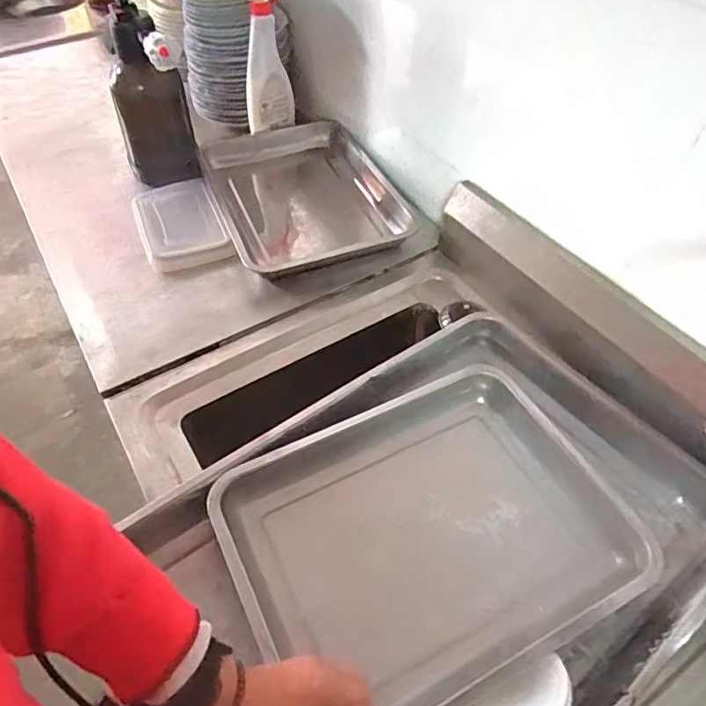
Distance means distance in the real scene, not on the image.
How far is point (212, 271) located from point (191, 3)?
516 mm

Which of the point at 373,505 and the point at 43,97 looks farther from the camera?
the point at 43,97

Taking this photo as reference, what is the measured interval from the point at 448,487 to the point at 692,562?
24.6 cm

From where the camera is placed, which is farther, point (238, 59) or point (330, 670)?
point (238, 59)

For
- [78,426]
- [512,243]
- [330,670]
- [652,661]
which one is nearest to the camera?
[330,670]

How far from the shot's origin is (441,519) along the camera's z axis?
2.033 feet

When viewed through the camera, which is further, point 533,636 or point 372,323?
point 372,323

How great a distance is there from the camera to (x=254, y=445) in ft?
2.062

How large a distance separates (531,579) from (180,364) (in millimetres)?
490

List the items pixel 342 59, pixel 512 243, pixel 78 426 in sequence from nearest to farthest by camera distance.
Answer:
pixel 512 243
pixel 342 59
pixel 78 426

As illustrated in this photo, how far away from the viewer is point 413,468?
65.4cm

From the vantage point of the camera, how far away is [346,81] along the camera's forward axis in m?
1.142

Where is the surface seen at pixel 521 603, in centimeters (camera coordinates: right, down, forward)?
(16.2, 24.1, 56.0)

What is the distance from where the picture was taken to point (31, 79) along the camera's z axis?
1.244m

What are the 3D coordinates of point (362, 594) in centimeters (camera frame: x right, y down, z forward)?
(0.8, 24.4, 57.8)

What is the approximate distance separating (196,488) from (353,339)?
0.317 m

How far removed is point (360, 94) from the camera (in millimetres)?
1165

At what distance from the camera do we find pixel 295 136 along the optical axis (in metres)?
1.070

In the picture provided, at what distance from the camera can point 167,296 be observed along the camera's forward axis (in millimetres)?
813

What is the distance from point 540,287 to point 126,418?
57.8 centimetres

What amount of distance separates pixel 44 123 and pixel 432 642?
1242 mm

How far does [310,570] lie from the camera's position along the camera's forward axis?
1.924ft

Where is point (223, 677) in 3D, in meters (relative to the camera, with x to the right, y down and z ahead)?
(-0.092, 0.228, 0.398)
